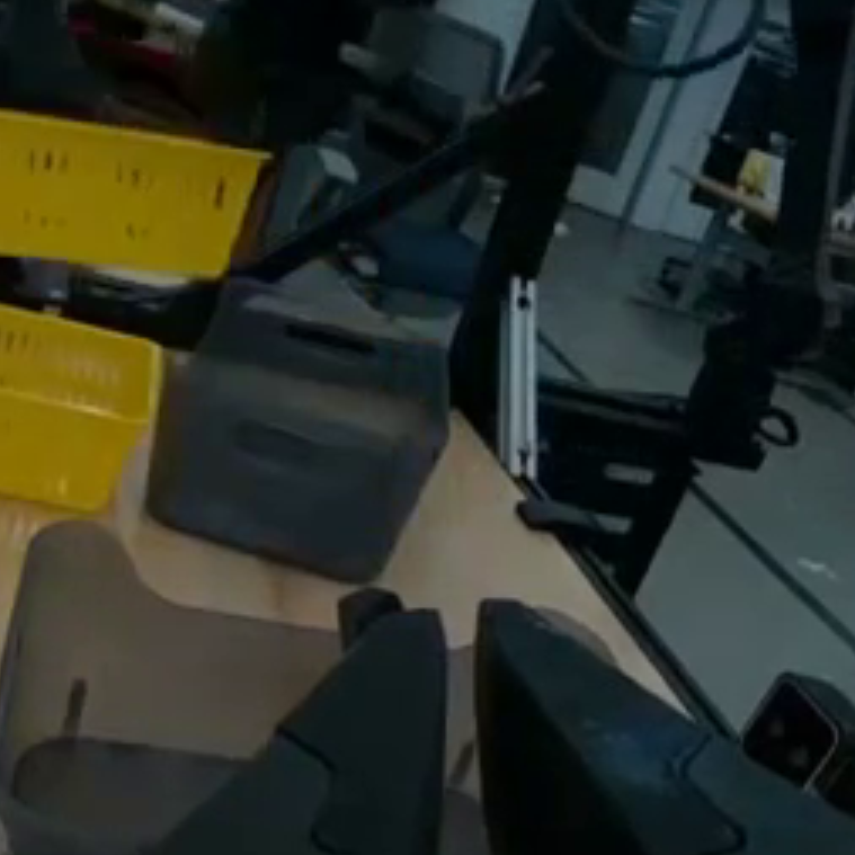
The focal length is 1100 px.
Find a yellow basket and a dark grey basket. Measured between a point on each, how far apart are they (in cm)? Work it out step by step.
Yellow basket: at (69, 424), depth ≈ 49.2 cm
Dark grey basket: at (302, 427), depth ≈ 50.7 cm
Difference across the image ≈ 10.4 cm
Depth difference = 50.7 - 49.2 = 1.5 cm
Total distance = √(difference across the image² + depth difference²) = √(10.4² + 1.5²) = 10.5 cm
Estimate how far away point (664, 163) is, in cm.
394.6
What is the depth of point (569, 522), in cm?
67.4
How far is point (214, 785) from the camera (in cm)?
37.2
